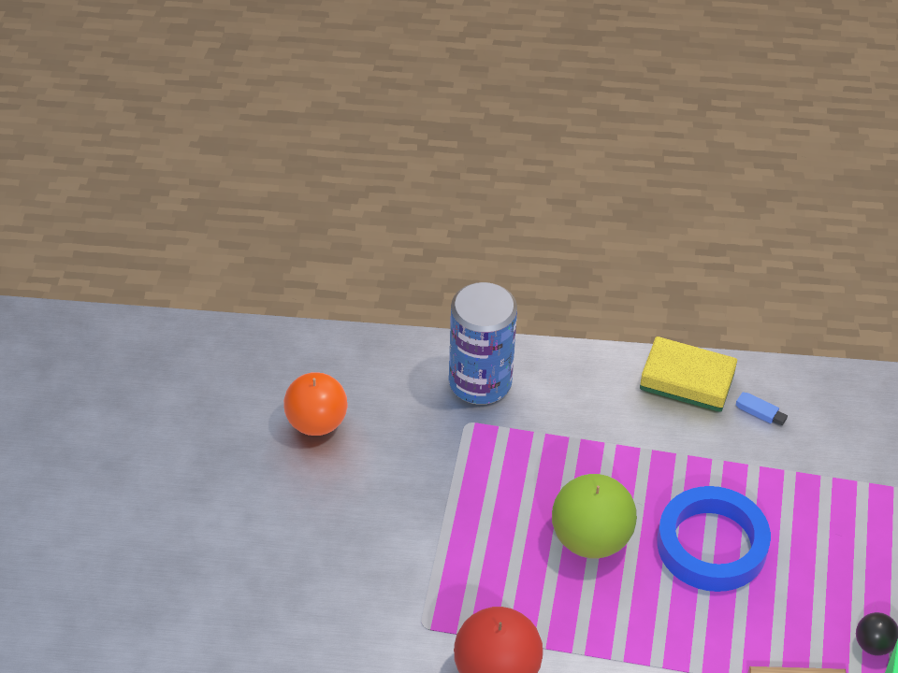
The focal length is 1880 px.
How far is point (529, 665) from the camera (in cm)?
167.2
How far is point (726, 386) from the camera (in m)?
1.92
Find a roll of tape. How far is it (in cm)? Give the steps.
Position in the image: (705, 570)
Edge pixels: (660, 525), (767, 552)
Size in pixels = √((767 − 660)² + (552 − 525)²) = 110 px
Real size ≈ 10.4 cm
Distance from the camera = focal length × real size / size in pixels = 1880 × 10.4 / 110 = 177.7 cm
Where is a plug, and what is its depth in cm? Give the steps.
Position in the image: (760, 408)
Edge pixels: (739, 398), (785, 420)
Size in pixels = √((785 − 739)² + (420 − 398)²) = 51 px
Real size ≈ 5.2 cm
Distance from the camera = focal length × real size / size in pixels = 1880 × 5.2 / 51 = 191.7 cm
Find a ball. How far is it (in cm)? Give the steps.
Position in the image: (876, 634)
Edge pixels: (876, 612), (876, 655)
Size in pixels = 655 − 612 = 43 px
Real size ≈ 3.9 cm
Distance from the camera = focal length × real size / size in pixels = 1880 × 3.9 / 43 = 170.5 cm
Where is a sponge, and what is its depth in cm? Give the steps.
Position in the image: (687, 374)
Edge pixels: (647, 362), (730, 385)
Size in pixels = √((730 − 647)² + (385 − 362)²) = 86 px
Real size ≈ 8.8 cm
Distance from the camera = focal length × real size / size in pixels = 1880 × 8.8 / 86 = 192.4 cm
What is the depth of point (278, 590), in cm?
178.2
